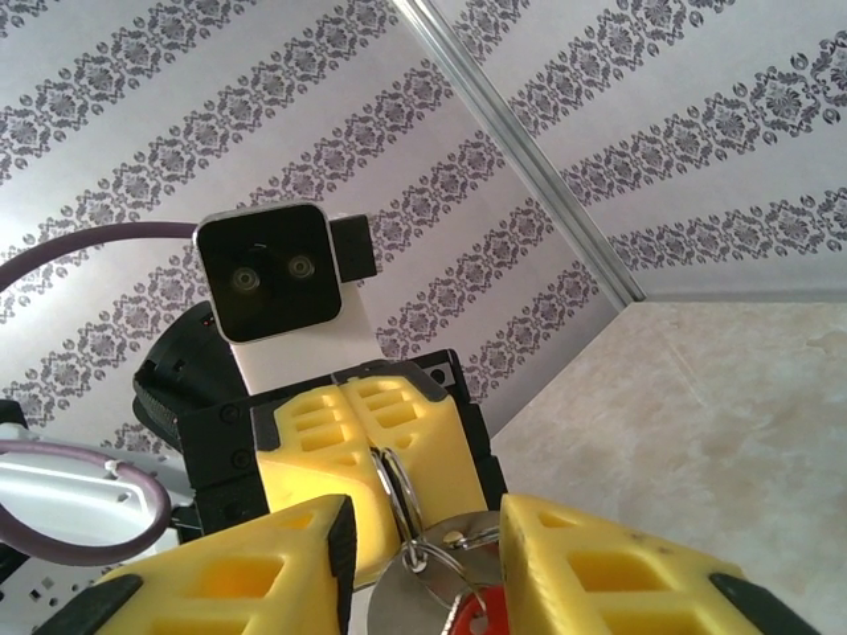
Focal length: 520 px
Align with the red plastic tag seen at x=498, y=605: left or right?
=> right
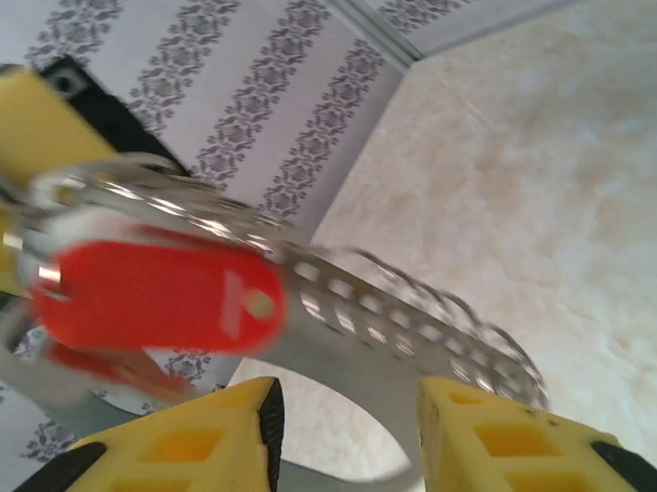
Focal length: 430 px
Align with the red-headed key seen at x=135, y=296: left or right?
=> left
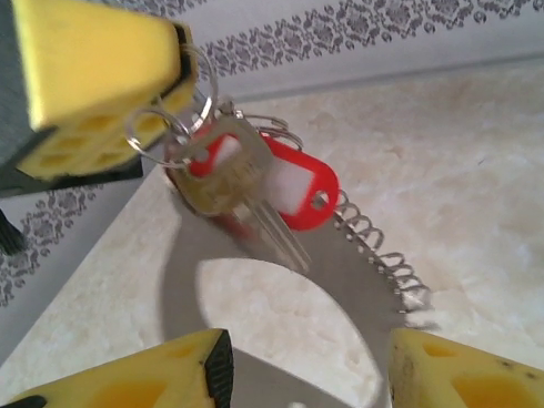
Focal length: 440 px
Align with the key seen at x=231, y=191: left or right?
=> left
